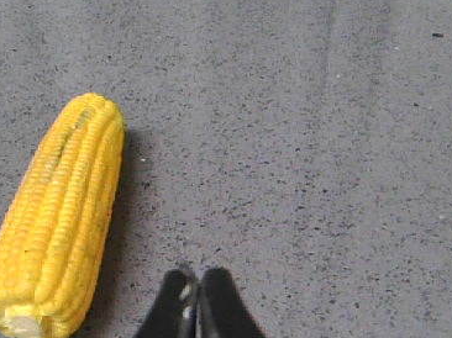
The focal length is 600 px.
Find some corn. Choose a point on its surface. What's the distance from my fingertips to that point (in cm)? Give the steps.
Where the fingertips would meet: pixel (201, 312), depth ≈ 11.7 cm
Corn: pixel (37, 284), depth ≈ 25.2 cm
Forward = object depth − fingertip depth = 25.2 − 11.7 = 13.5 cm
Right of the fingertips ≈ -6.7 cm
Down from the fingertips ≈ 2.5 cm
Distance = √(forward² + right² + down²) = √(13.5² + (-6.7)² + 2.5²) = 15.3 cm
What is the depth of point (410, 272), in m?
0.313
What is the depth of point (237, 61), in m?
0.471
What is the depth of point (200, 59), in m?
0.473
